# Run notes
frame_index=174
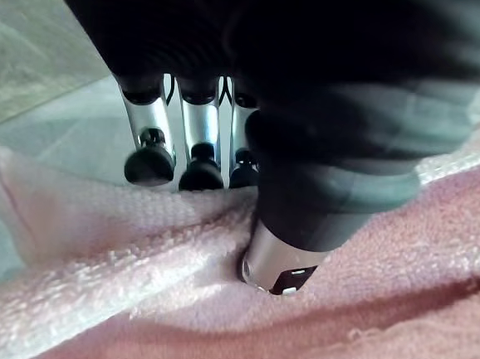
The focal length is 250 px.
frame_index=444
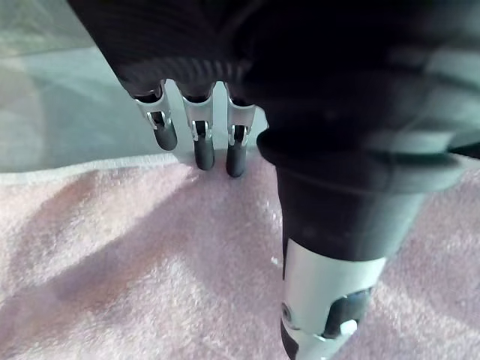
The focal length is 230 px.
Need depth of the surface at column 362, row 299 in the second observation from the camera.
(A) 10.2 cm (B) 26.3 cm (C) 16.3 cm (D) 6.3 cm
D
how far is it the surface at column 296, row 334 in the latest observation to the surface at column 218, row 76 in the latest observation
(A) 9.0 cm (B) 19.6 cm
A
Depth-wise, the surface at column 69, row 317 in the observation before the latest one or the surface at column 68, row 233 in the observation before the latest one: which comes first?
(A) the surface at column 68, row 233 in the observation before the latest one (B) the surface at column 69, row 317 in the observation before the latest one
B
